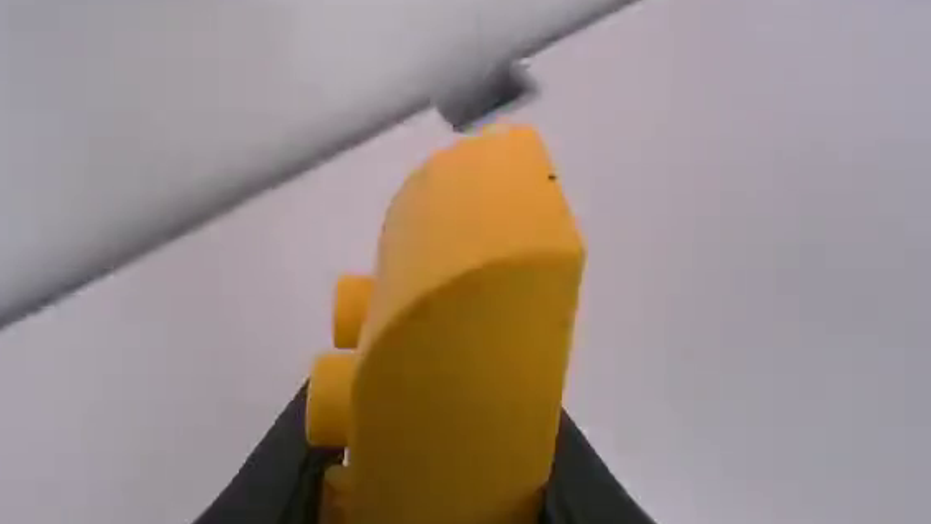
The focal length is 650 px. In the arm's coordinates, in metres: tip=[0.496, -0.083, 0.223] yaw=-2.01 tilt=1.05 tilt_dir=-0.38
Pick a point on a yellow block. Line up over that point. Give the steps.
Yellow block: pixel (455, 379)
Spot straight below the gripper: (421, 403)
Offset right in the picture ≈ 0.007 m
Offset up in the picture ≈ -0.008 m (measured in the arm's xy plane; from this camera angle, the point appears above the landing spot)
Picture right, in the arm's axes = (cos(yaw), sin(yaw)) = (cos(-2.01), sin(-2.01)) = (-0.425, -0.905)
Picture up, in the arm's axes = (-sin(yaw), cos(yaw)) = (0.905, -0.425)
Move = offset right × picture right + offset up × picture up = 0.007 × (-0.425, -0.905) + (-0.008) × (0.905, -0.425) = (-0.010, -0.003) m
Goal = tip + move = (0.496, -0.083) + (-0.010, -0.003) = (0.486, -0.086) m
Length of the move = √((-0.010)² + (-0.003)²) = 0.010 m
Lined up before the move (within 0.02 m)? 0.010 < 0.02, so yes
